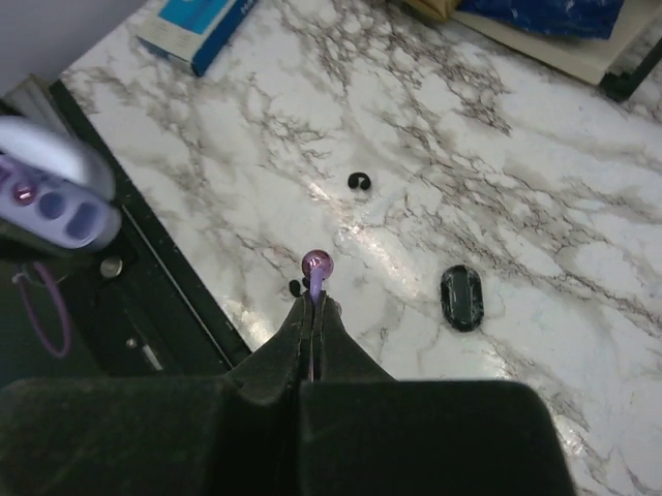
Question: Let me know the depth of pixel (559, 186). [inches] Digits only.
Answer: 16.9

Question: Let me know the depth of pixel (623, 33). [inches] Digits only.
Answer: 16.6

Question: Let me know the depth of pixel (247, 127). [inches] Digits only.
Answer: 20.8

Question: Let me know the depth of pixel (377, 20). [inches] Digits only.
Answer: 21.0

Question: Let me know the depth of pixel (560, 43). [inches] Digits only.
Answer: 17.0

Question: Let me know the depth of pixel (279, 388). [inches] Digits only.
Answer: 2.7

